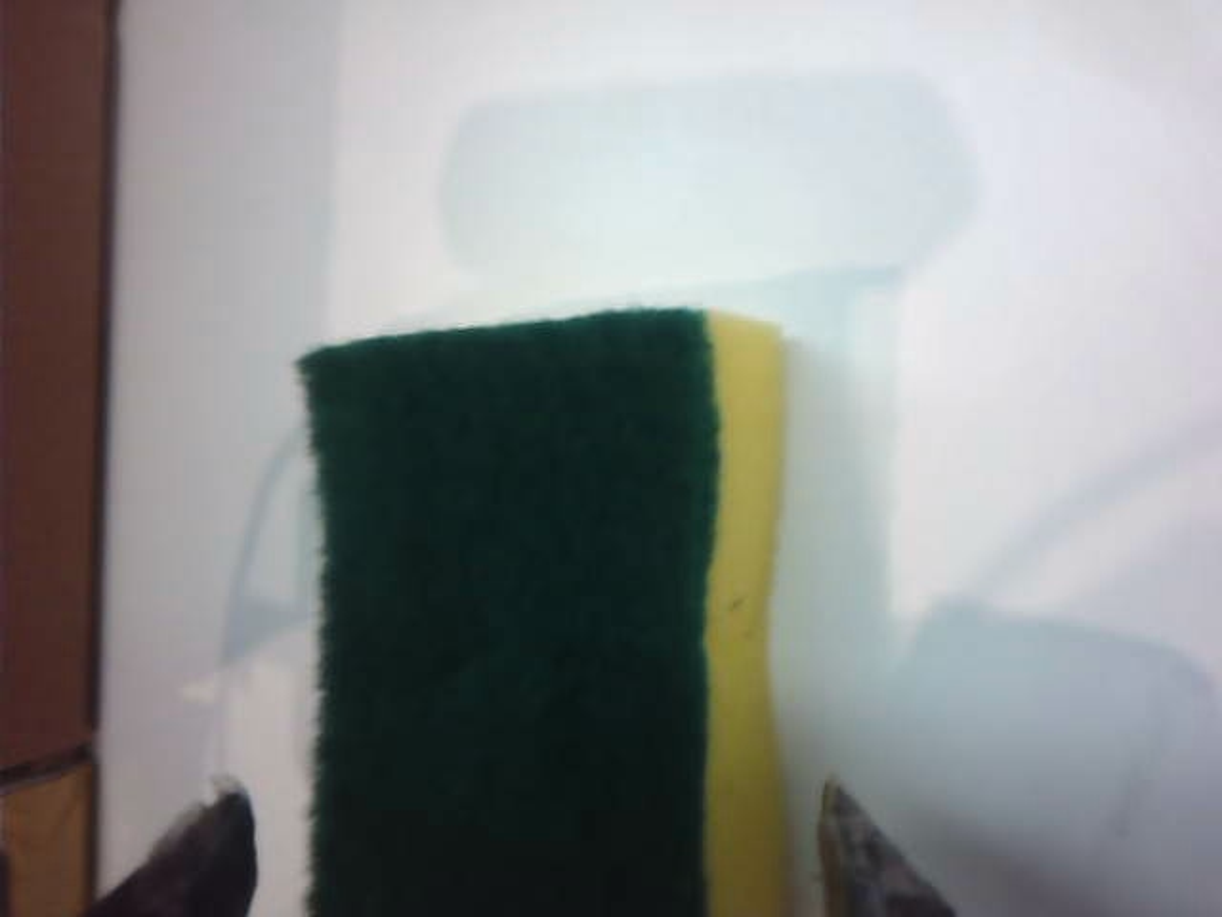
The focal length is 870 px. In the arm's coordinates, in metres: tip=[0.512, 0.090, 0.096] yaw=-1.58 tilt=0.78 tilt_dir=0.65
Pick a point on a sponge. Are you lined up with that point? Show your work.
Sponge: at (514, 614)
Spot straight below the gripper: (626, 752)
Offset right in the picture ≈ -0.018 m
Offset up in the picture ≈ 0.016 m
Picture right, in the arm's axes = (cos(yaw), sin(yaw)) = (cos(-1.58), sin(-1.58)) = (-0.009, -1.000)
Picture up, in the arm's axes = (-sin(yaw), cos(yaw)) = (1.000, -0.009)
Move = offset right × picture right + offset up × picture up = -0.018 × (-0.009, -1.000) + 0.016 × (1.000, -0.009) = (0.016, 0.018) m
Goal = tip + move = (0.512, 0.090) + (0.016, 0.018) = (0.528, 0.108) m
Distance to move = √(0.016² + 0.018²) = 0.024 m
Lined up (within 0.02 m)? 0.024 ≥ 0.02, so no
